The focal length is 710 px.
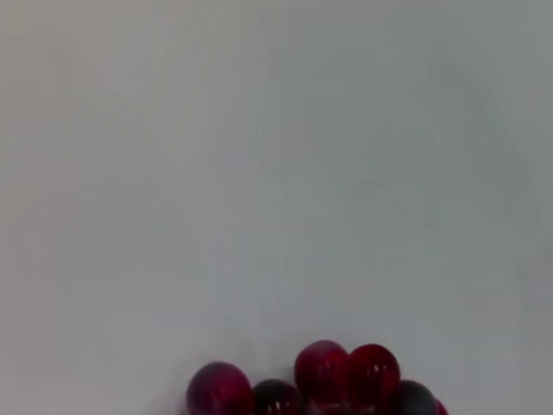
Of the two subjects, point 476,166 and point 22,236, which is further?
point 476,166

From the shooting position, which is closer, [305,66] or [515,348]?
[515,348]

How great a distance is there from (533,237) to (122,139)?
0.163 meters

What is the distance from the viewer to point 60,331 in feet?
0.726

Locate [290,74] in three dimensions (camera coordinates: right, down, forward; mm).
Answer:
(6, -57, 305)

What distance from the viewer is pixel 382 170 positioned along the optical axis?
28.3cm

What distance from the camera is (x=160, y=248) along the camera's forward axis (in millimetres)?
244

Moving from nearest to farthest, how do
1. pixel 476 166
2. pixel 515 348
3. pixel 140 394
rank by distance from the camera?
pixel 140 394
pixel 515 348
pixel 476 166

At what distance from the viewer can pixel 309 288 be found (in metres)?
0.246

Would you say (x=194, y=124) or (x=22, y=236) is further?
(x=194, y=124)

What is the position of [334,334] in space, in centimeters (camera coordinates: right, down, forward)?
(2.0, 4.3, 23.8)

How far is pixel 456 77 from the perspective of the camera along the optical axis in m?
0.324

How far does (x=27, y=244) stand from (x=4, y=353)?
0.038 m

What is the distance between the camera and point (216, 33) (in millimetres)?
311

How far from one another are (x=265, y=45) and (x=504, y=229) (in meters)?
0.128

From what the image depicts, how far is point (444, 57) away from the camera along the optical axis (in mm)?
330

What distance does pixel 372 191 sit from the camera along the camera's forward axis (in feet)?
0.907

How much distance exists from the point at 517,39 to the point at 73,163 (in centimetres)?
22.2

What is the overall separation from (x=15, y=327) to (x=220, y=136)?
104 mm

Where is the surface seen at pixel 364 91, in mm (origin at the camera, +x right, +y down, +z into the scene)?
(38, -50, 307)

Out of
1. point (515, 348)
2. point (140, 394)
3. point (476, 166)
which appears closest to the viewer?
point (140, 394)

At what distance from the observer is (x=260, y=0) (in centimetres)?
32.9

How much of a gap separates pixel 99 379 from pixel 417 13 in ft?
0.754
